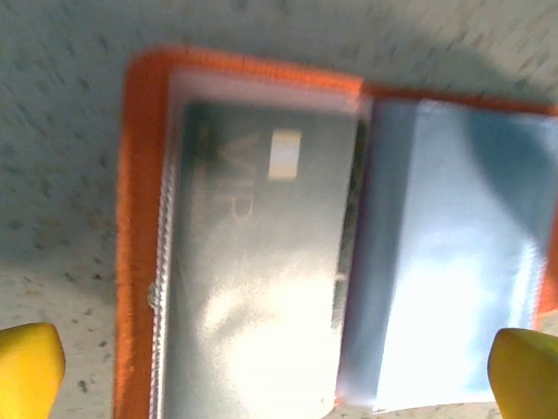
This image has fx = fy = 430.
Range to the pale grey pocket at 463,248? -> About 13.3 centimetres.
Checking: how far is the card holder at 141,259 from my camera right now? -> About 9.0 centimetres.
Judging from the image, how far is the point at 391,385 from the dark grey credit card at 257,259? -> About 6.6 centimetres.
What's farther from the viewpoint: the point at 378,260 or the dark grey credit card at 257,259? -> The point at 378,260.
